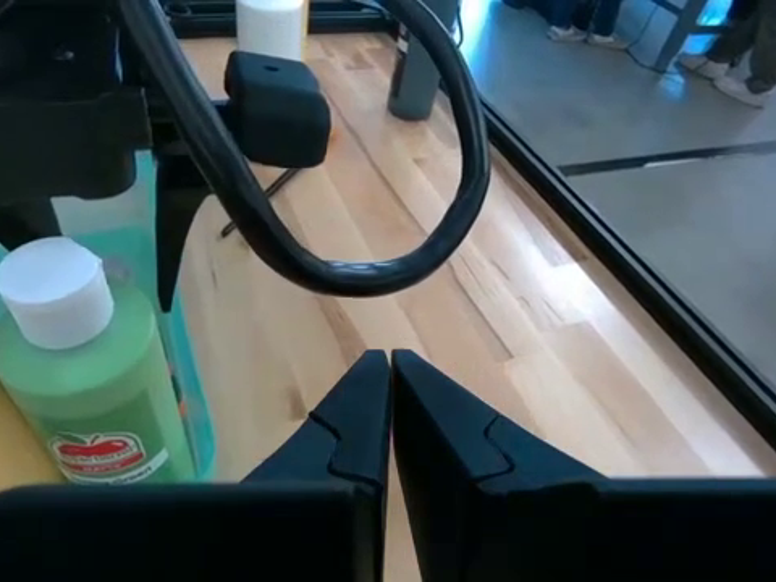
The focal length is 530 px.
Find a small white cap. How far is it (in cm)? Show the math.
Pixel: (52, 283)
Opposite edges: (32, 242), (83, 344)
Apparent span = sqrt((83 - 32)^2 + (344 - 242)^2) = 114 px
True span: about 3.3 cm
Depth = focal length * true span / apparent span = 530 * 3.3 / 114 = 15.3 cm
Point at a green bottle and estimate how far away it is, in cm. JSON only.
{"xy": [78, 354], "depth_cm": 16.1}
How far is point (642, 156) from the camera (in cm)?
229.3
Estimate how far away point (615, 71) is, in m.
2.89
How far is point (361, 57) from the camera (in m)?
0.65
